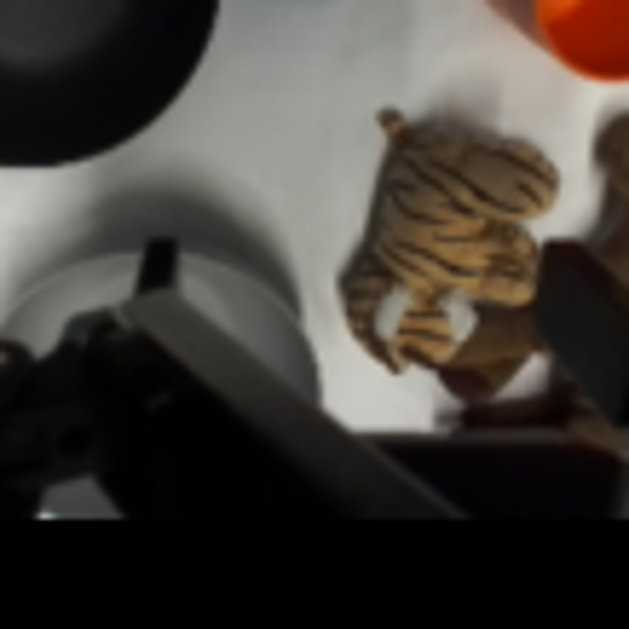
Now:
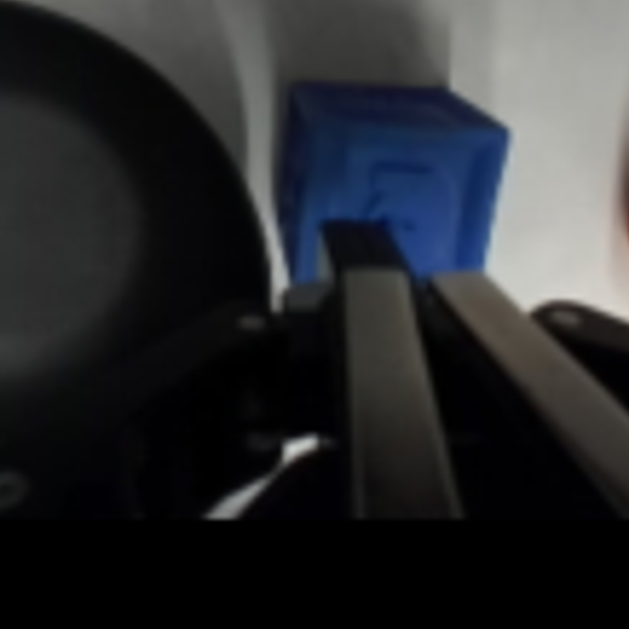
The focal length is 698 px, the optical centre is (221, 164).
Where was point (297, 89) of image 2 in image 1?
out of view
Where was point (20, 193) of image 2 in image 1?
out of view
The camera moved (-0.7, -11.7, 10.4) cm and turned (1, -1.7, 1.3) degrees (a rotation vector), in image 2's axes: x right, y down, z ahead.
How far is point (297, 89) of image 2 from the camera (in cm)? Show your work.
Match in image 1: out of view, so can't triangulate
Depth ≈ 23.2 cm
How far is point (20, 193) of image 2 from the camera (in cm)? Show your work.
Match in image 1: out of view, so can't triangulate
Depth ≈ 24.9 cm
